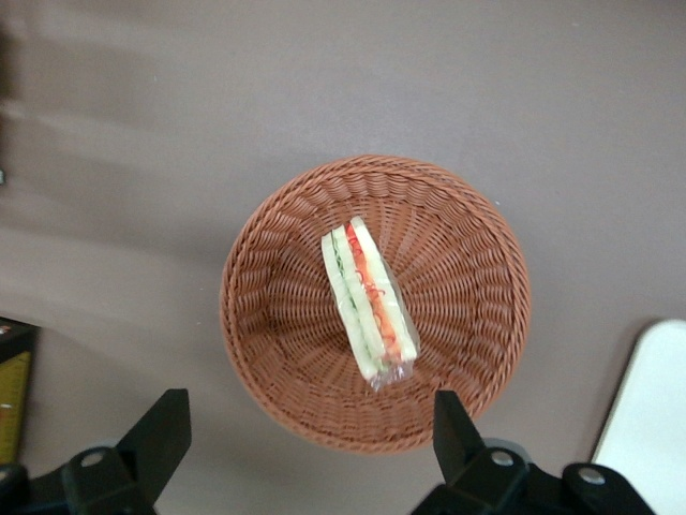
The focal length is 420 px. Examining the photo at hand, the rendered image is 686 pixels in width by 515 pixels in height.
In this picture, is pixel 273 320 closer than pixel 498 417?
Yes

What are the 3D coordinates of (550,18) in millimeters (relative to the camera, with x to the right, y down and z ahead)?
(197, -235, 398)

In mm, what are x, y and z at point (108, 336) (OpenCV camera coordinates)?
(-263, 81, 458)

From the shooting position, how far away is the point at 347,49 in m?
0.405

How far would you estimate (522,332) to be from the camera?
391mm

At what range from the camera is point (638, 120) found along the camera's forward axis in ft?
1.355

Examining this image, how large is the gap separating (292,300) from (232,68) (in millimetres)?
240

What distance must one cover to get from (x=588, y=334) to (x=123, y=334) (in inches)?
20.13

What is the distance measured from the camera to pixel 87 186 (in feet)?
1.410

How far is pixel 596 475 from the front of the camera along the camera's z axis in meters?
0.093

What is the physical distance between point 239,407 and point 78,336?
0.194m

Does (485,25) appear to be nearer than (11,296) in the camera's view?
Yes

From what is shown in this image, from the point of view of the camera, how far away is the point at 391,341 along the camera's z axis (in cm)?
32.5

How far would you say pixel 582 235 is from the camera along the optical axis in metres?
0.433

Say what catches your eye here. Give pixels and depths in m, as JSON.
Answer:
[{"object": "tray", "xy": [653, 430], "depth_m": 0.468}]

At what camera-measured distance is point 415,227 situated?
16.47 inches

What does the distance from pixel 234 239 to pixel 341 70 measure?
0.203 meters
